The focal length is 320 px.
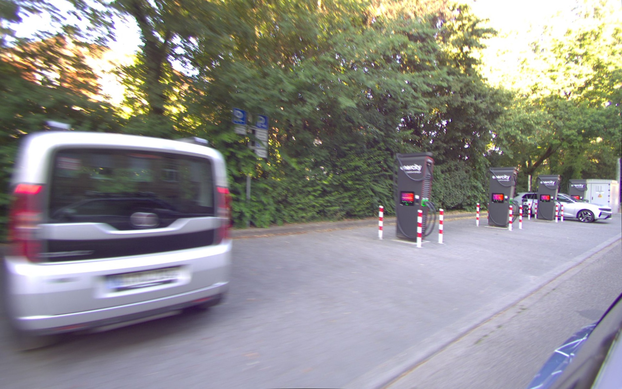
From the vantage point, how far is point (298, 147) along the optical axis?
10309 millimetres

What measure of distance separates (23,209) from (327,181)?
8.89 m

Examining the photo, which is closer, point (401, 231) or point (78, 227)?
point (78, 227)

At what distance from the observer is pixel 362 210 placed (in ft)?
41.9

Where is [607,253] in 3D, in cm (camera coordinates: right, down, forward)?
(753, 151, 806)

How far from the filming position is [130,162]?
9.28 feet

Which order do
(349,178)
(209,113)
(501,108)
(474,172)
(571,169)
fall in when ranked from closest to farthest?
(209,113) < (349,178) < (501,108) < (474,172) < (571,169)

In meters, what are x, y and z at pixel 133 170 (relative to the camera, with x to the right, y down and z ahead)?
(-1.46, -0.16, 2.72)

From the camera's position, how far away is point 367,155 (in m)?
12.4

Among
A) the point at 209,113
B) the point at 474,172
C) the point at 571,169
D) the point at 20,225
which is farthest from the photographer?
the point at 571,169

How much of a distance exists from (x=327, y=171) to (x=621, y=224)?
14630 mm

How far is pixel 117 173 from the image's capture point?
2.72 m

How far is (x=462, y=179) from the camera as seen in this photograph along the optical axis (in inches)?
711

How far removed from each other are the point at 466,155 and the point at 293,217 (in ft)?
42.3

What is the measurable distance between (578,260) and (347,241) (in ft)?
16.7

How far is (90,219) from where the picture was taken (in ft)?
8.40

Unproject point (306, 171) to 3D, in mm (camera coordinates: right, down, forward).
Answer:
(8, -623, 10611)

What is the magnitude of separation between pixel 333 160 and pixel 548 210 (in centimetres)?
1317

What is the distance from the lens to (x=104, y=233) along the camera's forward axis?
258cm

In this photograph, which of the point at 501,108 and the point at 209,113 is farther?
the point at 501,108

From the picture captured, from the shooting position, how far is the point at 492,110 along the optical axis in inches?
675

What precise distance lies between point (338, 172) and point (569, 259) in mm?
6969

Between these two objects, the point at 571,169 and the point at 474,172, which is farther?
the point at 571,169
